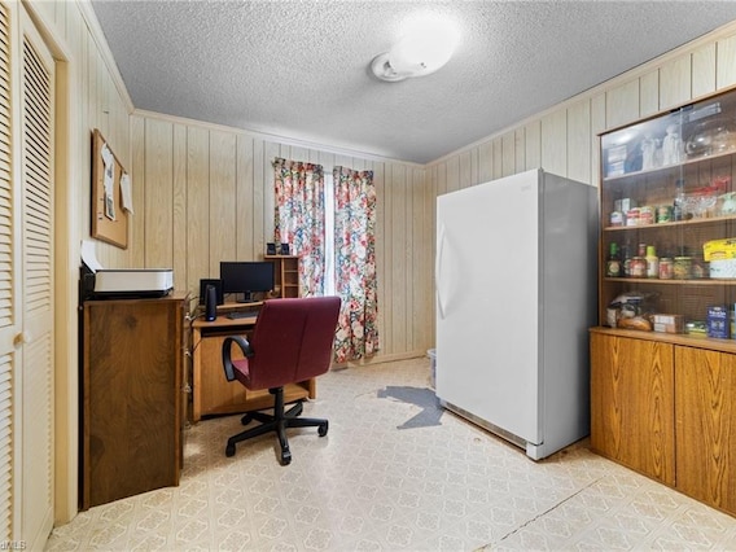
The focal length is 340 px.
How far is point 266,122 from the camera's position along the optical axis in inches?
125

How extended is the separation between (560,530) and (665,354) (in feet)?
3.36

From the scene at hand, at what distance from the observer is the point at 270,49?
214 cm

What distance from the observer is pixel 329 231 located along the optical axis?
3852 millimetres

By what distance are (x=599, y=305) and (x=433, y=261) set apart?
2297 mm

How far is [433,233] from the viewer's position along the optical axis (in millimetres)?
4353

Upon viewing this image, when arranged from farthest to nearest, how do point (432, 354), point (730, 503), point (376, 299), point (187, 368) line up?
1. point (376, 299)
2. point (432, 354)
3. point (187, 368)
4. point (730, 503)

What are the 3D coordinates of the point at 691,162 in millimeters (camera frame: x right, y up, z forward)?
(1735, 608, 1758)

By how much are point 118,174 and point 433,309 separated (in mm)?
3394

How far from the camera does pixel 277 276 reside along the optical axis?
3.48m

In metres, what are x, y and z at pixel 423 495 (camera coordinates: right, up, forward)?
(0.27, -1.07, 1.67)

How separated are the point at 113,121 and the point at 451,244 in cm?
245

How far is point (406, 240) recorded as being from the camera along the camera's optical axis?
4.26 m

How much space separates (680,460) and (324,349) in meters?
1.97

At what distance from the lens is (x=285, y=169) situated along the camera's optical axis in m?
3.50

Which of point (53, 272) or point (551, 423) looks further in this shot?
point (551, 423)

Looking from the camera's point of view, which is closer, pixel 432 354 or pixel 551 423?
pixel 551 423

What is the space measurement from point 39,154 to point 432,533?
7.18 feet

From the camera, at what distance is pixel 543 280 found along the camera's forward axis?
1.94 metres

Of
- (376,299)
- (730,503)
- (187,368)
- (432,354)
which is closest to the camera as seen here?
(730,503)

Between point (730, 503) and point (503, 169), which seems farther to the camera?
point (503, 169)

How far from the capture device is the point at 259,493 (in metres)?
1.73

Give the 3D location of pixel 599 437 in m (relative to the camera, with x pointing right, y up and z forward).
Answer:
(1.39, -0.96, 1.99)
